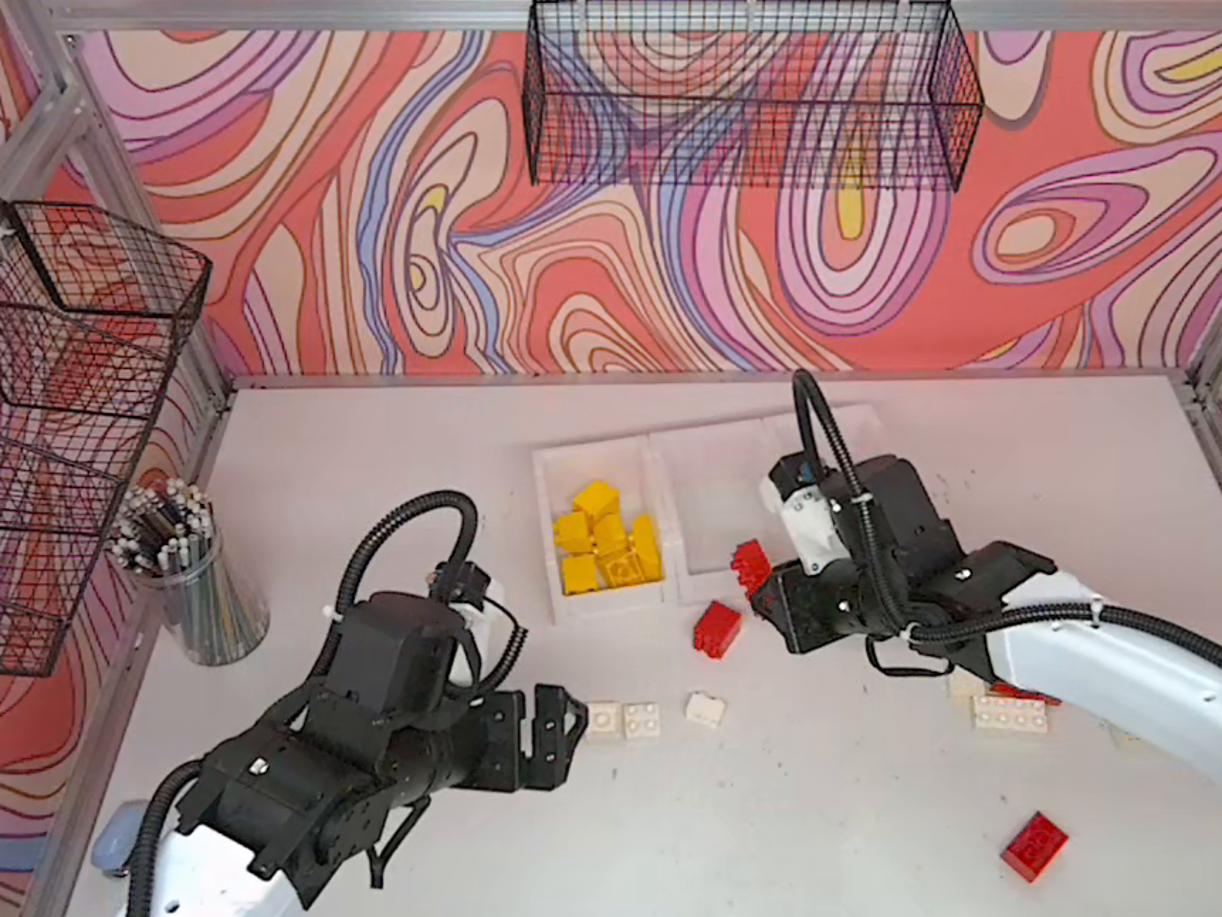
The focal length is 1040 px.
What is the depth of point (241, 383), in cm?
126.7
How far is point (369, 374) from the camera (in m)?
1.284
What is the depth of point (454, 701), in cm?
67.1
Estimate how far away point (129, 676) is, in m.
1.039
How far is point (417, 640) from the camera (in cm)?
57.5
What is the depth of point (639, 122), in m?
1.051
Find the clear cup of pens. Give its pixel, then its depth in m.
(166, 535), 0.886 m
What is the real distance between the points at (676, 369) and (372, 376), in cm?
37.6
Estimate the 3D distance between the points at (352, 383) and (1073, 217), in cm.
86.4
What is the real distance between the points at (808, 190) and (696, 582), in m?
0.441
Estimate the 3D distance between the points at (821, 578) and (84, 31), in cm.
81.1
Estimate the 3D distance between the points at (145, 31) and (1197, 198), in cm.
106.9
